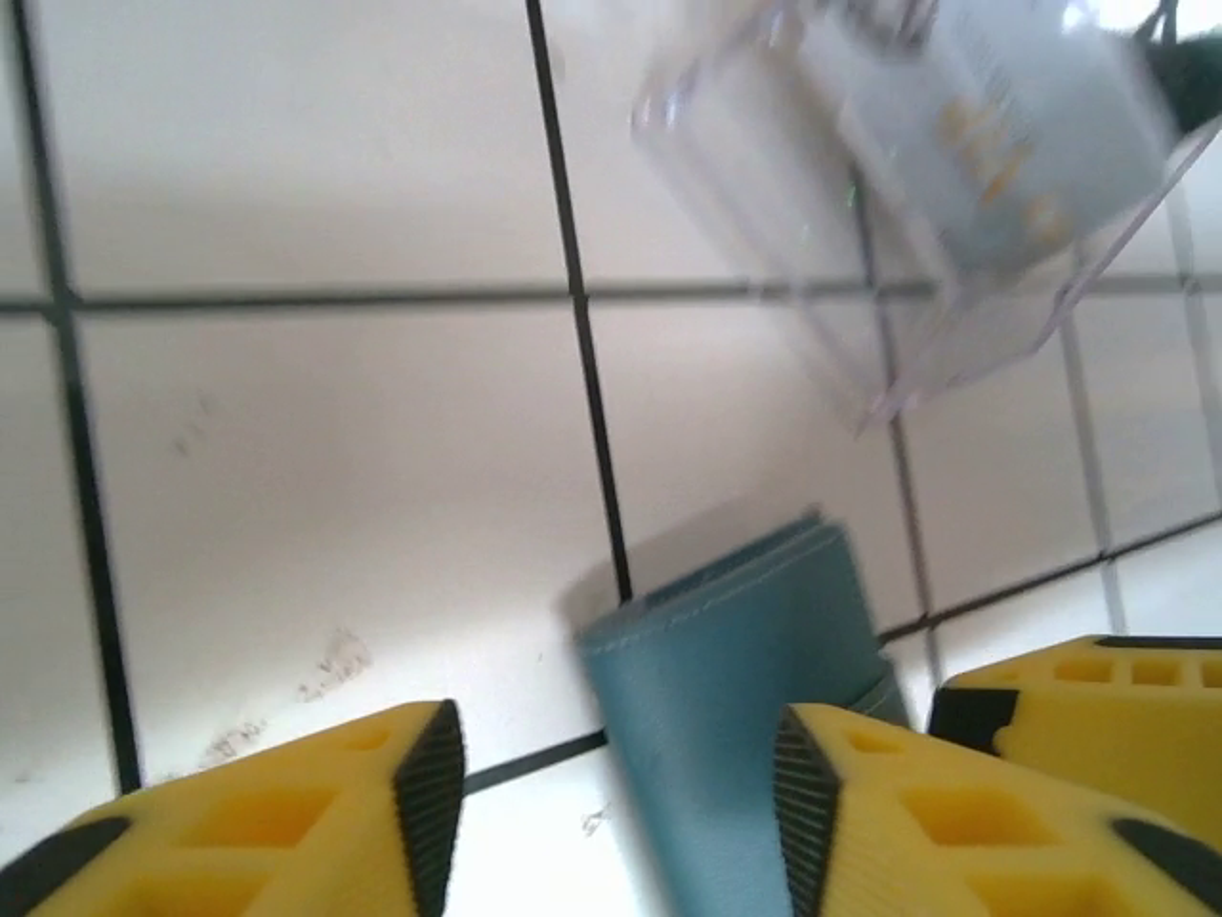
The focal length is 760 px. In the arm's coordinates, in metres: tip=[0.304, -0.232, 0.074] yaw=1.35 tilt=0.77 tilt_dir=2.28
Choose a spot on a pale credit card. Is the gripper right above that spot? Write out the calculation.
Pale credit card: pixel (993, 153)
Where the gripper would land: (444, 670)
Error right in the picture ≈ 0.125 m
Error up in the picture ≈ 0.124 m
Picture right, in the arm's axes = (cos(yaw), sin(yaw)) = (cos(1.35), sin(1.35)) = (0.219, 0.976)
Picture up, in the arm's axes = (-sin(yaw), cos(yaw)) = (-0.976, 0.219)
Move = error right × picture right + error up × picture up = 0.125 × (0.219, 0.976) + 0.124 × (-0.976, 0.219) = (-0.094, 0.149) m
Goal = tip + move = (0.304, -0.232) + (-0.094, 0.149) = (0.210, -0.083) m
Distance to move = √((-0.094)² + 0.149²) = 0.176 m
Lined up (within 0.02 m)? 0.176 ≥ 0.02, so no
